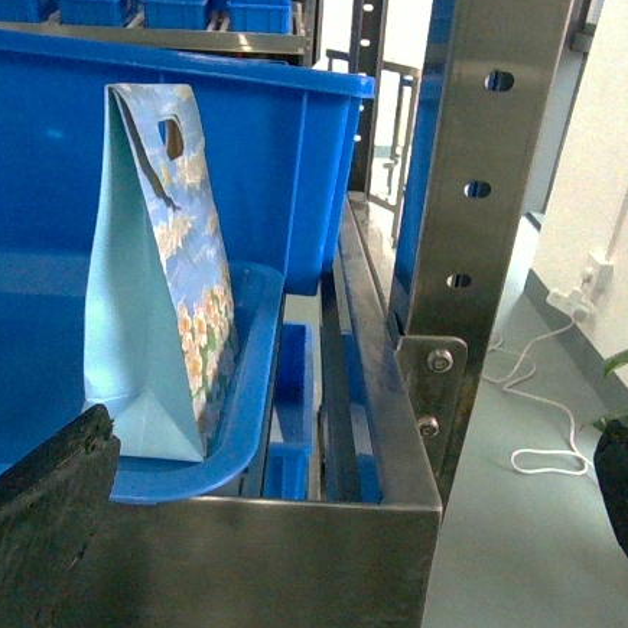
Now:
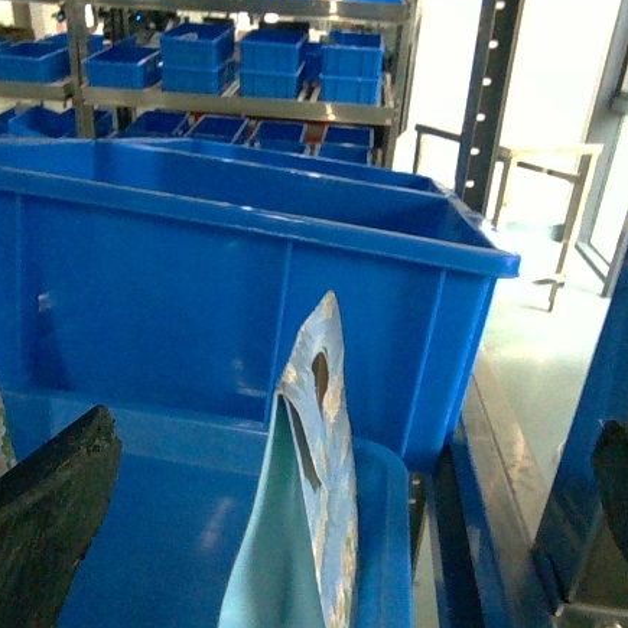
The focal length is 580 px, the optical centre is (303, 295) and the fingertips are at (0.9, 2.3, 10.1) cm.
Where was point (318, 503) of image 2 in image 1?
[166, 216]
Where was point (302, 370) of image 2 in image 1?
[140, 95]
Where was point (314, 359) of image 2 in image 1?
[163, 119]
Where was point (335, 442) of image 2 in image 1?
[195, 205]
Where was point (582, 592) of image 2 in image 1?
[415, 324]
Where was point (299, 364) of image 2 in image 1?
[138, 92]
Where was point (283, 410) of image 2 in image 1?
[115, 107]
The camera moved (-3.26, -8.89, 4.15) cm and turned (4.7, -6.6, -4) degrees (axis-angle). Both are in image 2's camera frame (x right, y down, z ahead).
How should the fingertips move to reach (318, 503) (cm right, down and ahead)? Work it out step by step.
In image 1: (166, 216)
Lens distortion: small
Corrected for the turn = (166, 216) rotated by (-4.7, 6.6, 4) degrees = (240, 258)
Disparity in y = 258 - 503 = -245 px
Pixels from centre = 258 - 295 = -37 px
Depth = (focal length * move down - pixels from centre * move ahead) / disparity = (580 * (-8.89) - (-37) * 4.15) / (-245) = (-5156.2 - (-153.55)) / (-245) = -5002.65 / (-245) = 20.4 cm
Right of the camera = (x - centre x) * depth / focal length = (318 - 303) * 20.4 / 580 = 0.5 cm
Down from the camera = (y - centre y) * depth / focal length = (503 - 295) * 20.4 / 580 = 7.3 cm
From the fingertips = (right, down, depth) - fingertips = (0.5, 7.3, 20.4) - (0.9, 2.3, 10.1) = (-0.4, 5.0, 10.3) cm
Between the fingers? no
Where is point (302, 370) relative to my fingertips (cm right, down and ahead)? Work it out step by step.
In image 1: (140, 95)
Lens distortion: small
Corrected for the turn = (140, 95) rotated by (-4.7, 6.6, 4) degrees = (225, 143)
Disparity in y = 143 - 370 = -227 px
Pixels from centre = 143 - 295 = -152 px
Depth = (focal length * move down - pixels from centre * move ahead) / disparity = (580 * (-8.89) - (-152) * 4.15) / (-227) = (-5156.2 - (-630.8)) / (-227) = -4525.4 / (-227) = 19.9 cm
Right of the camera = (x - centre x) * depth / focal length = (302 - 303) * 19.9 / 580 = 0.0 cm
Down from the camera = (y - centre y) * depth / focal length = (370 - 295) * 19.9 / 580 = 2.6 cm
From the fingertips = (right, down, depth) - fingertips = (0.0, 2.6, 19.9) - (0.9, 2.3, 10.1) = (-0.9, 0.3, 9.8) cm
Between the fingers? no
